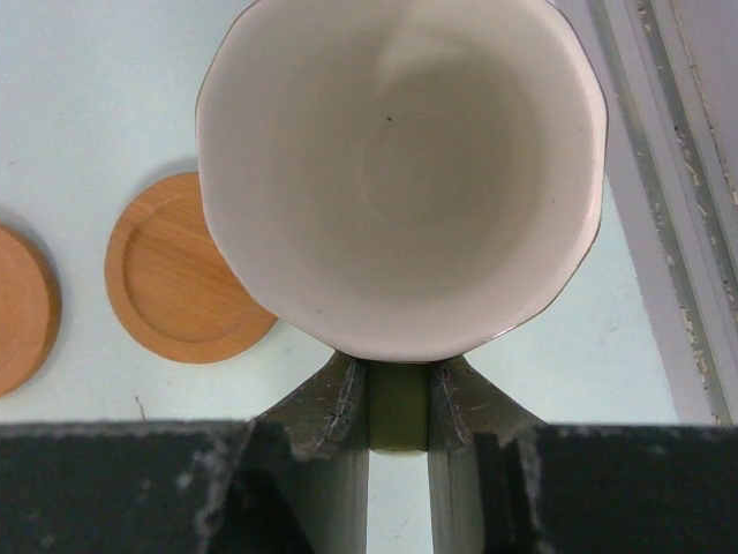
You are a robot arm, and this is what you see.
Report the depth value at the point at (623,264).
~22.3 centimetres
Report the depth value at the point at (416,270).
~12.3 centimetres
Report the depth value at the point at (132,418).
~24.6 centimetres
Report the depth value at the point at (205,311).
~24.2 centimetres
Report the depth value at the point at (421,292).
~11.5 centimetres
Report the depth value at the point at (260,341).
~24.1 centimetres
